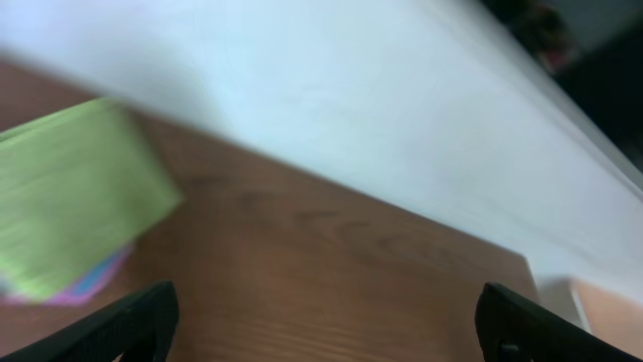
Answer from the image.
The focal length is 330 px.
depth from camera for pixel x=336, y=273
It's roughly 58.5 cm from the lens.
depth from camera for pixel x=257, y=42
It's roughly 45.1 cm from the lens.
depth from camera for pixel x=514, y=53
It's roughly 47.4 cm from the lens.
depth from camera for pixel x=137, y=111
It's roughly 49.0 cm from the lens.
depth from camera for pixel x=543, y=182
It's roughly 70.9 cm from the lens.
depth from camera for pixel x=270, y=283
It's roughly 50.3 cm from the lens.
